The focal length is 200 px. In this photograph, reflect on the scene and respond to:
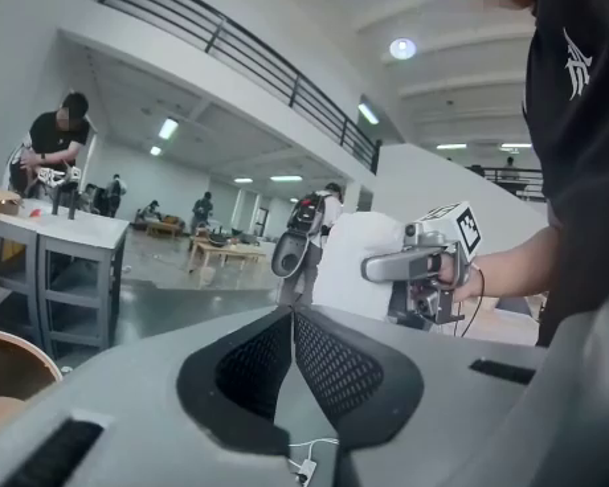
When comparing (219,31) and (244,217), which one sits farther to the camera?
(244,217)

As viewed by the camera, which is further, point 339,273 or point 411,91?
point 411,91

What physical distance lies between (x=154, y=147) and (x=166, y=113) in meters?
2.347

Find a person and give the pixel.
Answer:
(53,146)

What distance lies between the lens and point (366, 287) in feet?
0.711

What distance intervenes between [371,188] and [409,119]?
3.937 metres

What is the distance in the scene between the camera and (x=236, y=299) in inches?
99.71

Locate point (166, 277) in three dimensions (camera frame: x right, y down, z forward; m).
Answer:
(-2.214, 0.622, 2.867)

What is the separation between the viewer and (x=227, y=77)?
180.7 cm

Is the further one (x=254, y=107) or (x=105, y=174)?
(x=105, y=174)

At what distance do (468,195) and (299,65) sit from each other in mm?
4257

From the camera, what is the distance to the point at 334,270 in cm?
22.0

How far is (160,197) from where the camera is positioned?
5.364m

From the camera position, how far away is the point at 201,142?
4.073 metres

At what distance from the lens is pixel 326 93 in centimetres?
336.6

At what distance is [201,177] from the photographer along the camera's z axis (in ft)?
19.488

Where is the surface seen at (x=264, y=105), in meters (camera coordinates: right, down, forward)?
(-0.535, -1.871, 2.278)

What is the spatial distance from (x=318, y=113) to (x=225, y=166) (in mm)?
3241
